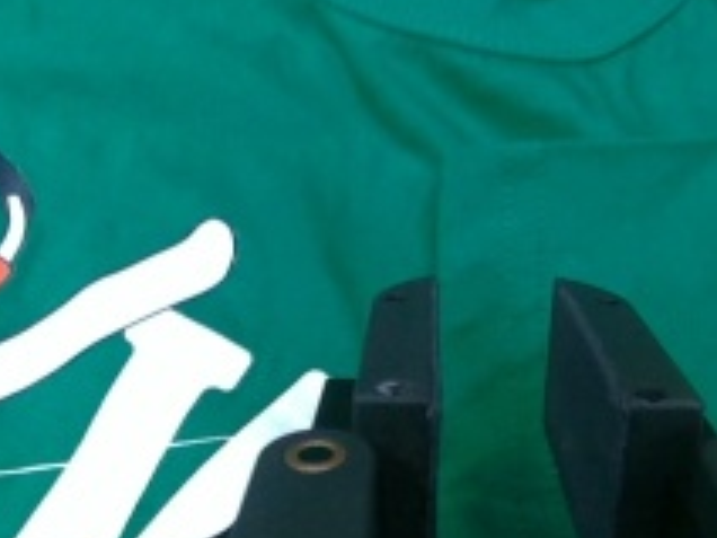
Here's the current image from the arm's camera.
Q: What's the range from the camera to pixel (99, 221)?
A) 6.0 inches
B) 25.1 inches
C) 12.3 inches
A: A
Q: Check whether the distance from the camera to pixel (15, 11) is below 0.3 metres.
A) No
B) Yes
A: B
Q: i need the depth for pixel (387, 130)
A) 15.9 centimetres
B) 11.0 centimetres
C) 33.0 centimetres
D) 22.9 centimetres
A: A
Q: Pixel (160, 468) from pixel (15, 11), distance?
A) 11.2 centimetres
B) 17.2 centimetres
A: A
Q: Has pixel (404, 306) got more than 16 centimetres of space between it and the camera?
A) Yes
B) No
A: B
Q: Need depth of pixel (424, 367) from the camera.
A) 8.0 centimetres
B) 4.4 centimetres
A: A
